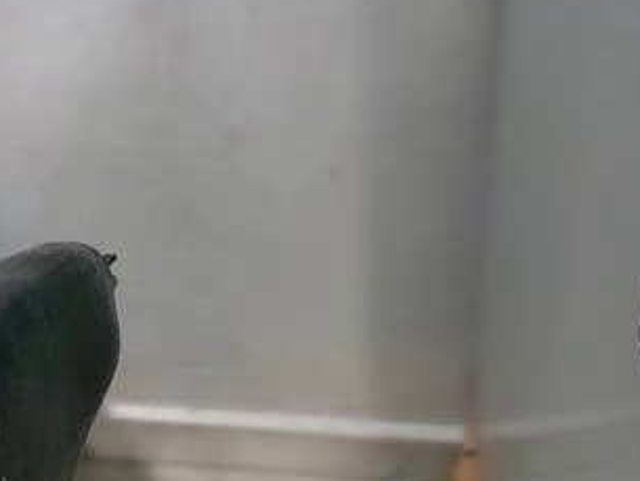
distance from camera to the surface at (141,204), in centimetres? 78.6cm
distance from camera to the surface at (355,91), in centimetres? 69.4cm
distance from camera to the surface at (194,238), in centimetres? 80.3cm
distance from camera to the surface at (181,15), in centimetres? 66.6cm
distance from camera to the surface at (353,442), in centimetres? 93.6cm
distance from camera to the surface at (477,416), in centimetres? 80.9cm
